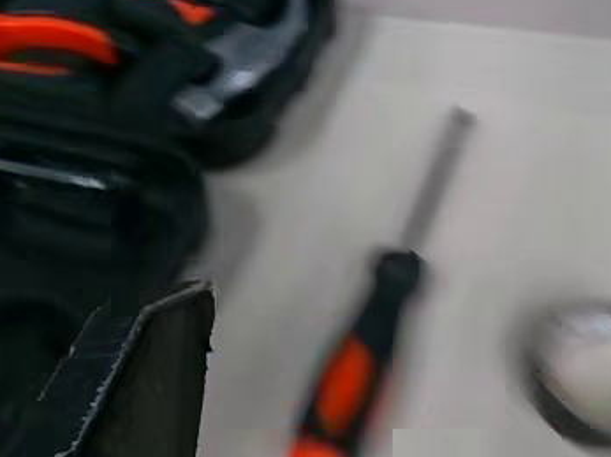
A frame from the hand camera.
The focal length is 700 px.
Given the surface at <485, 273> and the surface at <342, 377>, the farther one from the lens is the surface at <485, 273>.
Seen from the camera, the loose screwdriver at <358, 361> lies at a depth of 22 cm.
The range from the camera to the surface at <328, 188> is 28 cm.
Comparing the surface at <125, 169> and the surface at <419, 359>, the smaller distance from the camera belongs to the surface at <419, 359>.
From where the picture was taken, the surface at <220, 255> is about 27 cm away.
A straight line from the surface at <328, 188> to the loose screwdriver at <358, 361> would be 9 cm long.
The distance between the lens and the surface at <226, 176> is 29 cm.
